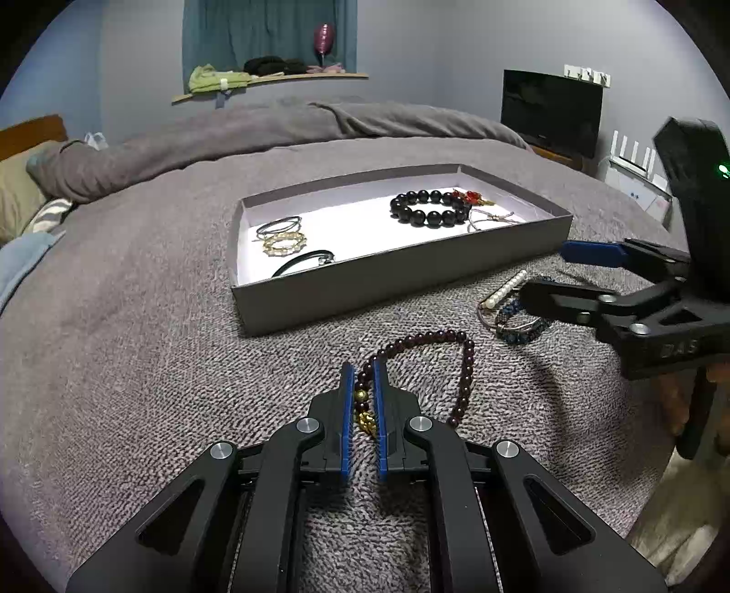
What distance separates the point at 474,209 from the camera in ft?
0.96

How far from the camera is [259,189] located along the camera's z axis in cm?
38.1

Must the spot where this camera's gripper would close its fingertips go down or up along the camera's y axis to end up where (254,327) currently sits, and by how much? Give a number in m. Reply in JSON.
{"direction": "up", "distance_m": 0.020}

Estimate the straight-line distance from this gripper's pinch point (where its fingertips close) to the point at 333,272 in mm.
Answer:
55

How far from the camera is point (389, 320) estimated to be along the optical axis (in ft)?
0.52

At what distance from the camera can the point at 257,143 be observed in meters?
0.64

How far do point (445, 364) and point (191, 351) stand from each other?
13.8 cm

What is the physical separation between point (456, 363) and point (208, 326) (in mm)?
146

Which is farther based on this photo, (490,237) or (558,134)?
(558,134)

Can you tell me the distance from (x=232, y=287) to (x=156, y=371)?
67 mm

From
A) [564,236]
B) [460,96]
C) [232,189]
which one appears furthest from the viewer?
[460,96]

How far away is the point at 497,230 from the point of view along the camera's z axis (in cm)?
17.3

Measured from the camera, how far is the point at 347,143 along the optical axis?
659 mm

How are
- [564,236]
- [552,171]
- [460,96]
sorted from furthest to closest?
1. [460,96]
2. [552,171]
3. [564,236]

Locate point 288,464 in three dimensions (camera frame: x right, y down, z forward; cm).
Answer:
(-2.0, 4.1, 6.1)

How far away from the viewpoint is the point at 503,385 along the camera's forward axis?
0.12m

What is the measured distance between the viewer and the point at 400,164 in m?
0.47

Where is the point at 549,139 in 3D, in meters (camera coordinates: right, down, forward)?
(1.066, -0.937, 1.165)

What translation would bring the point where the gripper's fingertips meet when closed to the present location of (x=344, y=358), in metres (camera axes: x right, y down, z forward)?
(-0.010, -0.007, 0.007)

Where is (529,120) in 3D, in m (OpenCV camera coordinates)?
(0.999, -1.108, 1.232)

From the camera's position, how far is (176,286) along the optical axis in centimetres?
19.9

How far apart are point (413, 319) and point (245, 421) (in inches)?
4.08

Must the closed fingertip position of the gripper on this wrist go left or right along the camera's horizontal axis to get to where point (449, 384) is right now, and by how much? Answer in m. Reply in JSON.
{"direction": "right", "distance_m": 0.040}

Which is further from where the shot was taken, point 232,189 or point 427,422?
point 232,189

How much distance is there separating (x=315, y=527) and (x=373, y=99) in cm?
268.5

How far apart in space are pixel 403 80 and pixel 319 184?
2.54m

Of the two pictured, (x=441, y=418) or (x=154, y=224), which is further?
(x=154, y=224)
